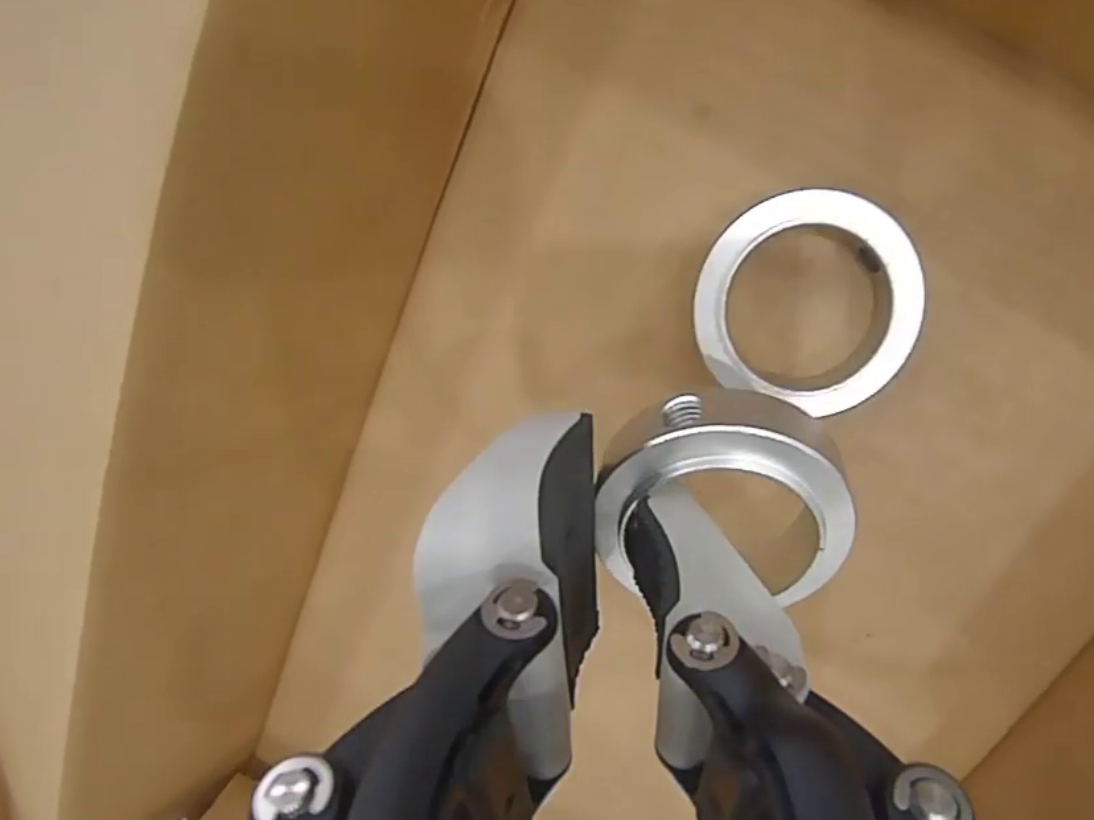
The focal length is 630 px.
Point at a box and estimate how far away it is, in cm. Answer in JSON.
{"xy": [288, 136], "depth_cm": 11.6}
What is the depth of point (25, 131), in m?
0.135
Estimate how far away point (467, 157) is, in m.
0.152
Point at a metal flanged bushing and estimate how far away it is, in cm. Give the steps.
Position in the image: (887, 248)
Endpoints: (705, 262), (918, 333)
Apparent size = sqrt((918 - 705)^2 + (333 - 262)^2) = 225 px
Real size: about 4.9 cm
Distance from the camera = focal length * real size / apparent size = 630 * 4.9 / 225 = 13.7 cm
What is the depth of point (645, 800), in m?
0.199
